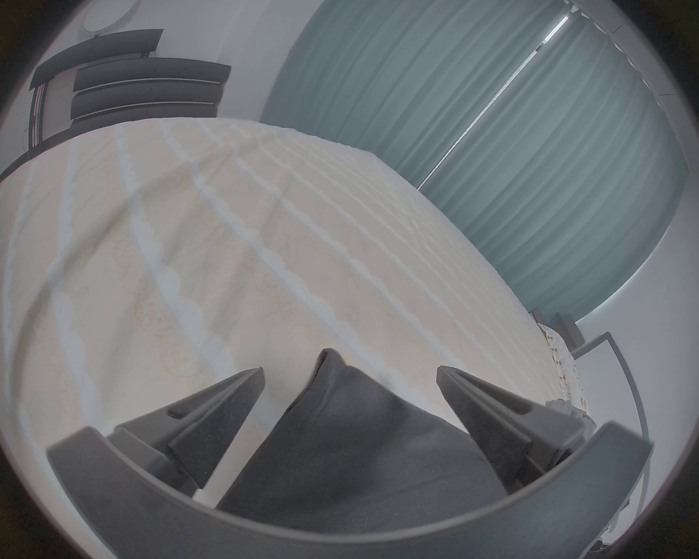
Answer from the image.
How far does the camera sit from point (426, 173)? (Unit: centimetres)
108.0
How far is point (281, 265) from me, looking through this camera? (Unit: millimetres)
150
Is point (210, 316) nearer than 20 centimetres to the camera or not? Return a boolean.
true
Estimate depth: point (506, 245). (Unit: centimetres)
102.4
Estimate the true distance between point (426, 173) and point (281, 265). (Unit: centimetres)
128.5
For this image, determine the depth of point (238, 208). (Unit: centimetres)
16.2
